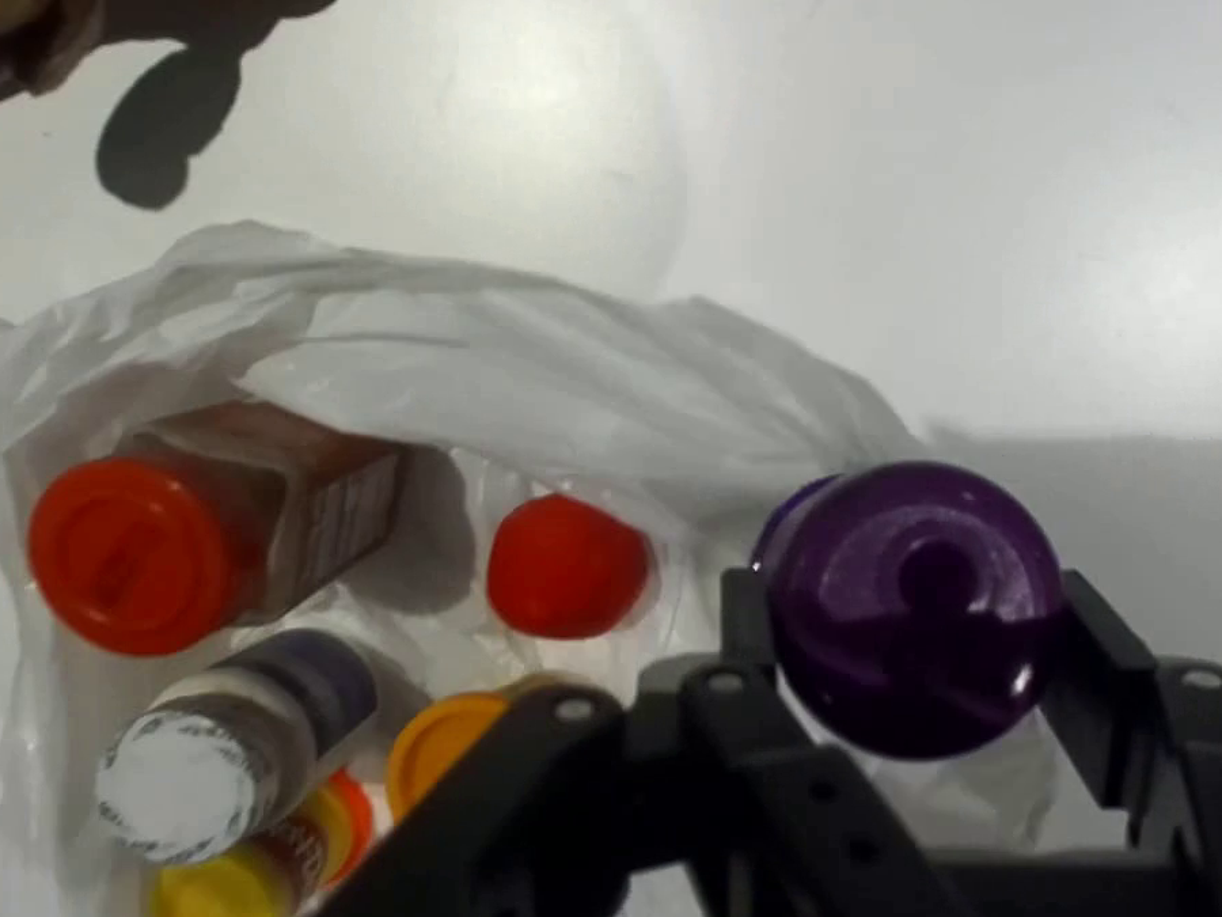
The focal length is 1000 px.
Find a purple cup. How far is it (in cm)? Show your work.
Position in the image: (903, 559)
Edges: (879, 468), (956, 754)
Span in pixels = sqrt((956 - 879)**2 + (754 - 468)**2) = 296 px
Real span ~ 4.5 cm
Depth = focal length * real span / span in pixels = 1000 * 4.5 / 296 = 15.2 cm
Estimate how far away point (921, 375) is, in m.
0.296
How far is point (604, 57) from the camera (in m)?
0.280
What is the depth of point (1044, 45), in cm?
27.3
